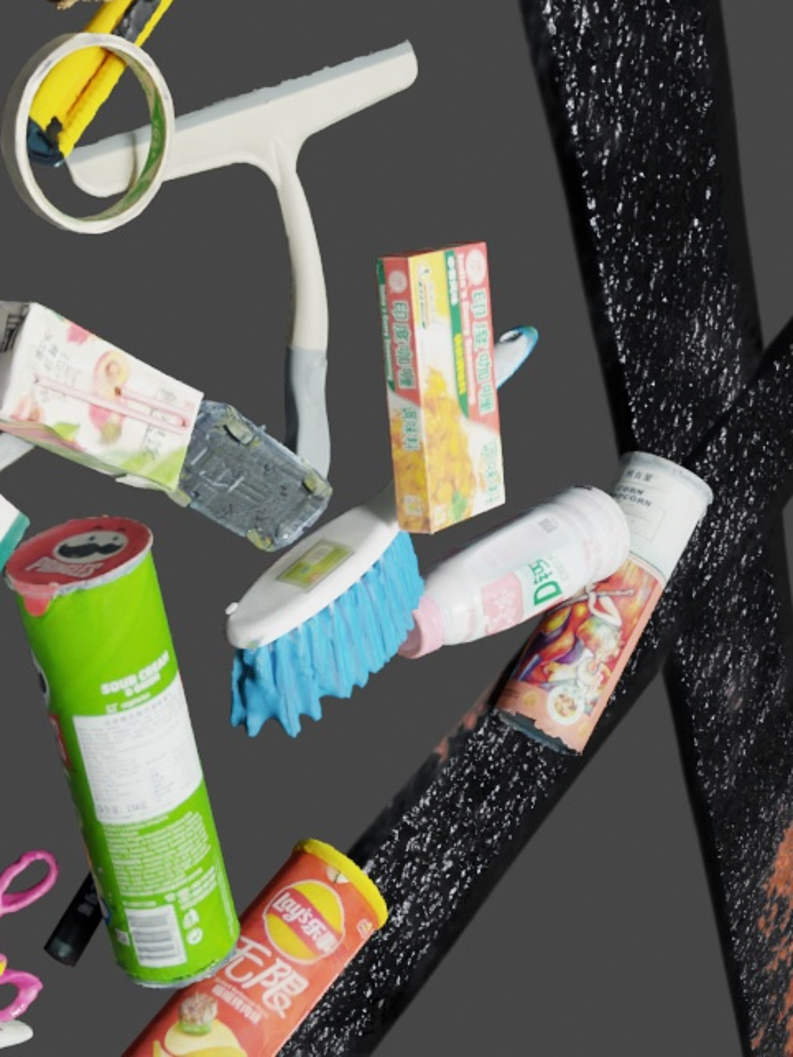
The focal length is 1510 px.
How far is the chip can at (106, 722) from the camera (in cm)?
74.9
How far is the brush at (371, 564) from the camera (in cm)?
90.3
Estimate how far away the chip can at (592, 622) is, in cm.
108.3
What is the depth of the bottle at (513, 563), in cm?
98.6
